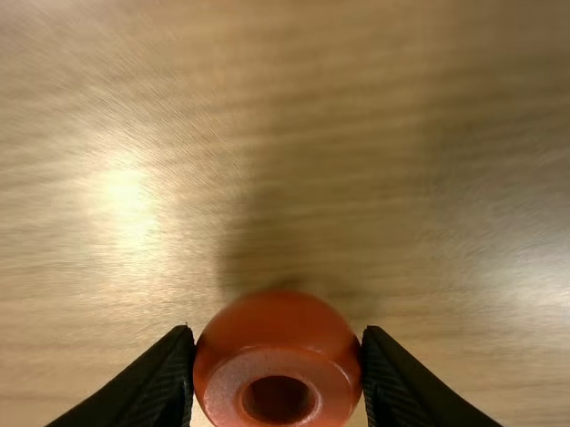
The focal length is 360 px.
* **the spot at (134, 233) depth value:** 100 mm
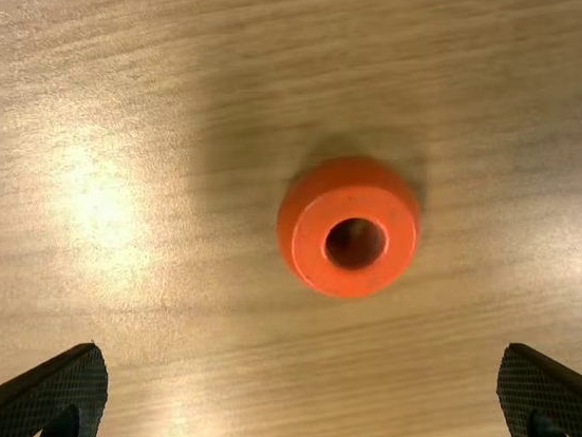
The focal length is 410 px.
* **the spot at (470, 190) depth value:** 135 mm
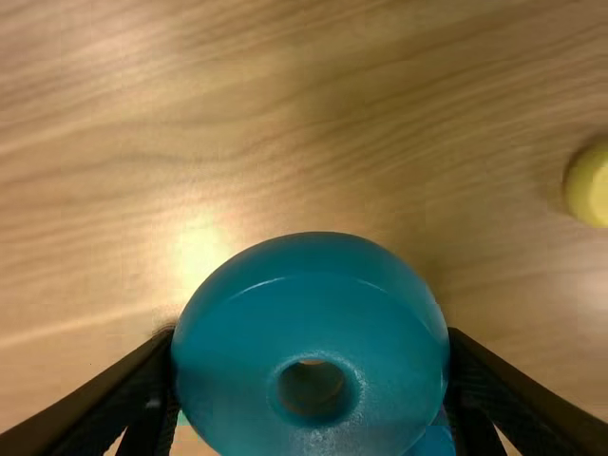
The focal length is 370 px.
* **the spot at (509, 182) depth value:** 207 mm
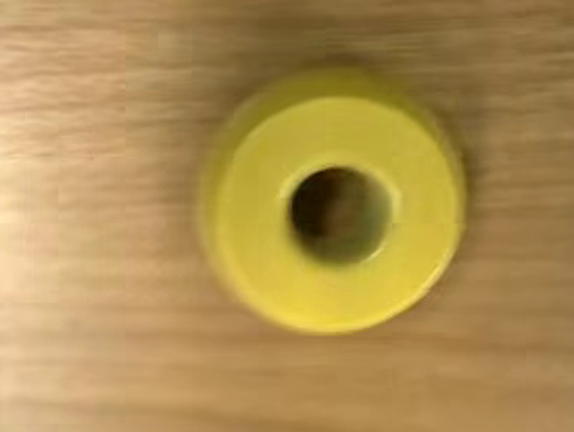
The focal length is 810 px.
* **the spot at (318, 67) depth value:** 154 mm
